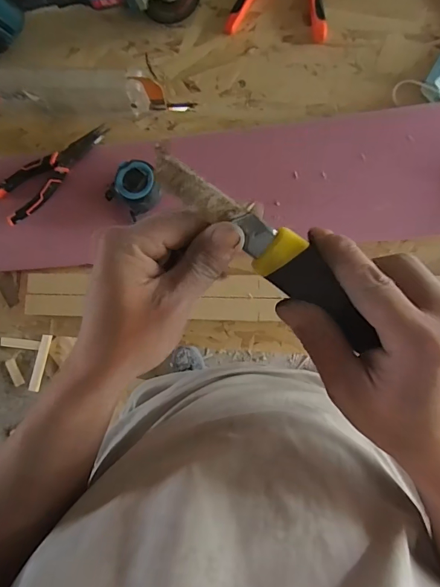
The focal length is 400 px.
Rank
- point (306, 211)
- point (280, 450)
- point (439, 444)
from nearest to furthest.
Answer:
point (439, 444) → point (280, 450) → point (306, 211)

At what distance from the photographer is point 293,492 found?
0.753ft

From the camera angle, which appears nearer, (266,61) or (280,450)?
(280,450)

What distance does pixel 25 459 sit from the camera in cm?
24.0

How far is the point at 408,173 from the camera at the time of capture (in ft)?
1.72

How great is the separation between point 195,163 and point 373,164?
23.2cm

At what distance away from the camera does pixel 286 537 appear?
0.21m

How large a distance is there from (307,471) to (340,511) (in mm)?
27

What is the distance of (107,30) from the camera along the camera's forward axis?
0.60 meters

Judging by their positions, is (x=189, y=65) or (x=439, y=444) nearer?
(x=439, y=444)

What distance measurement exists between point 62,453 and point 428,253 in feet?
1.57

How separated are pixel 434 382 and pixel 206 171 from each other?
0.43 meters

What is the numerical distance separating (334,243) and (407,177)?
371 millimetres

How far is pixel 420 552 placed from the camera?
0.25 metres

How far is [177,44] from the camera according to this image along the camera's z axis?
0.59 m

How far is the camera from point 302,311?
0.23 m

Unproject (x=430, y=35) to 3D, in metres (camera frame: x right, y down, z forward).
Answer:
(0.275, -0.340, 0.559)

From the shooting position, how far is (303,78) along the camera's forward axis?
0.56 meters

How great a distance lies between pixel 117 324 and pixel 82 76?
1.465 ft

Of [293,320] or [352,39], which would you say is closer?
[293,320]

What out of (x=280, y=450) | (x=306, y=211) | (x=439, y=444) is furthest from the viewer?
(x=306, y=211)

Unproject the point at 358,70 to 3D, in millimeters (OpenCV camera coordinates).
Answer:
(183, -299, 559)

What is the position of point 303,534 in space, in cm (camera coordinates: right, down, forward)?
(4.4, 12.8, 21.0)
